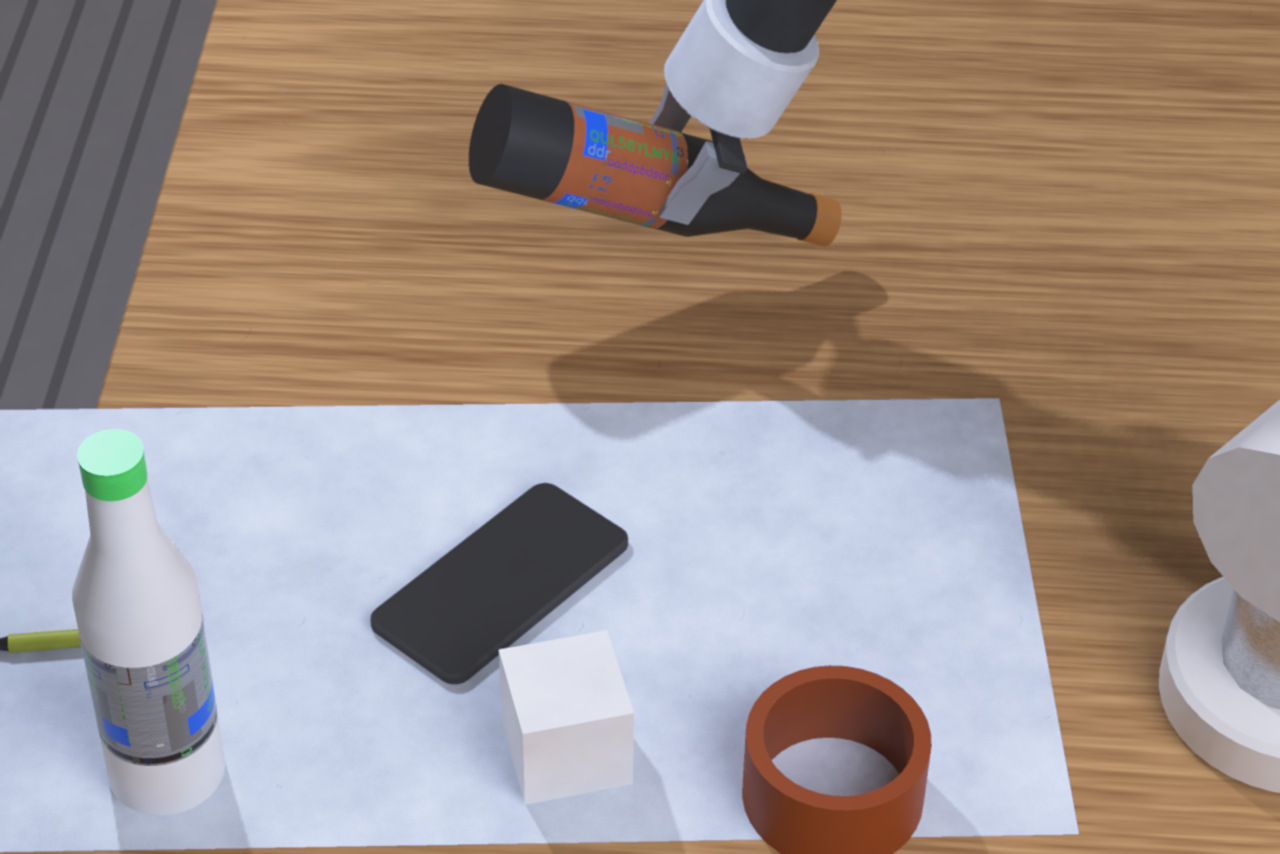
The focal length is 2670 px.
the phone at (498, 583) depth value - 1.47 m
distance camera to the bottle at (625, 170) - 1.56 m
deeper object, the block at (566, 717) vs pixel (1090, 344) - pixel (1090, 344)
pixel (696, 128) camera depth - 1.78 m
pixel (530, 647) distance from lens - 1.37 m
